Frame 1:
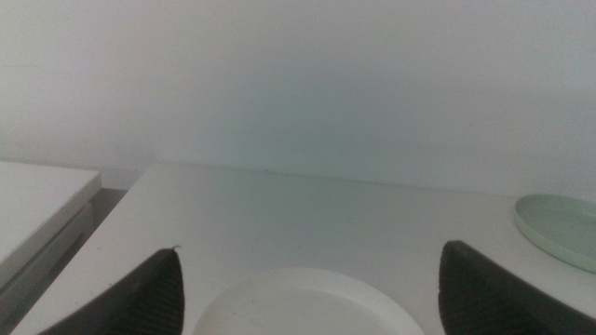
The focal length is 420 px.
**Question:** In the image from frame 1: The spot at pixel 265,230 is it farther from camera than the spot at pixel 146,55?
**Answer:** no

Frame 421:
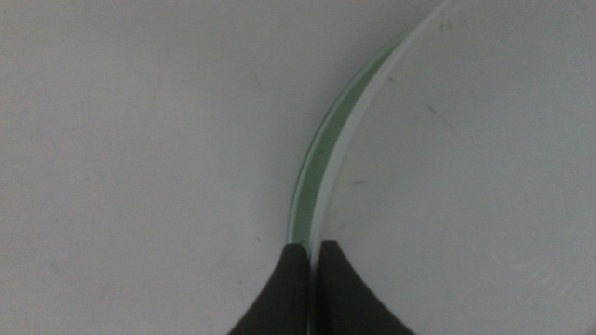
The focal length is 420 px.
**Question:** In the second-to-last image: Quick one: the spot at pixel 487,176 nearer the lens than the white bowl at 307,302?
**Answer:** no

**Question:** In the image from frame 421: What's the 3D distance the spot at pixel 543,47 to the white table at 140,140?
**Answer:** about 143 mm

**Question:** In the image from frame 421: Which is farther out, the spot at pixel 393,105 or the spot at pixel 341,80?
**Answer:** the spot at pixel 341,80

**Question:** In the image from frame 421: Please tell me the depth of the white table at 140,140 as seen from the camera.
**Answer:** about 164 mm

